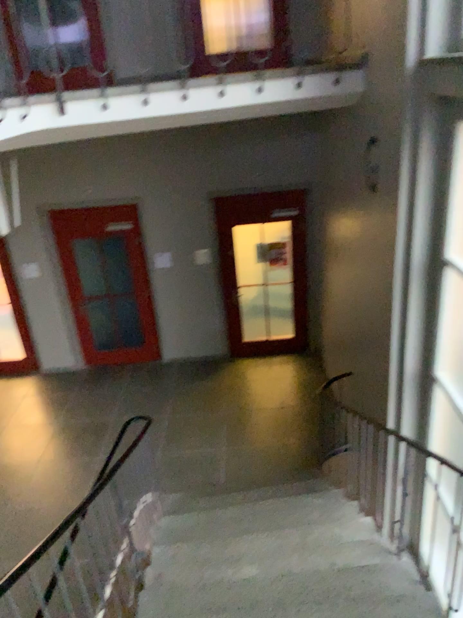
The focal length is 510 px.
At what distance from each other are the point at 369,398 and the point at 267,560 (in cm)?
167

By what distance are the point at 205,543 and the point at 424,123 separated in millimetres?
3188

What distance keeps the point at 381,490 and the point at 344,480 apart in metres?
0.60

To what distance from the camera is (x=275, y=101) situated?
12.8 ft

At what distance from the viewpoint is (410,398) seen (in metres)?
3.70

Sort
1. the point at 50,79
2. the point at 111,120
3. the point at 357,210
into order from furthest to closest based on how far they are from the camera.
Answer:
the point at 357,210 > the point at 111,120 > the point at 50,79

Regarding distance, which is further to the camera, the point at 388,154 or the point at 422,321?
the point at 422,321

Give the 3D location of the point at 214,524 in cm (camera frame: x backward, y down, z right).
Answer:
(-402, 175, -12)

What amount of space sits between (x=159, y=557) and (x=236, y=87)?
3432mm

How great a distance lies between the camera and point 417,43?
291cm

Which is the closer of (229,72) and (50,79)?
(50,79)

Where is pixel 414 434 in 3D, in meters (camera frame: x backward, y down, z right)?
(-3.75, 0.97, 1.36)

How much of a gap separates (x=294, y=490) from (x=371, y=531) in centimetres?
117

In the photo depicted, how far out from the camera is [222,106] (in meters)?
3.82

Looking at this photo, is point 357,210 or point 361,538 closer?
point 361,538

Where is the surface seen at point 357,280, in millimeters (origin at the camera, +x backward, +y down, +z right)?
(-4836, -211, 1200)

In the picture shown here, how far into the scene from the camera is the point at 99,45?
3.28 m

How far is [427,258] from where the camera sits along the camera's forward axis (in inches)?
133

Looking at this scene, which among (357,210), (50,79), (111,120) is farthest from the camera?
(357,210)

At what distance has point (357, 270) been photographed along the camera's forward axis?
4801mm

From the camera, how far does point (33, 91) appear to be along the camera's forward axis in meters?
3.25

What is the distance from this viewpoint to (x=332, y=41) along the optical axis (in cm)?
369

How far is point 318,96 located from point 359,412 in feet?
8.39
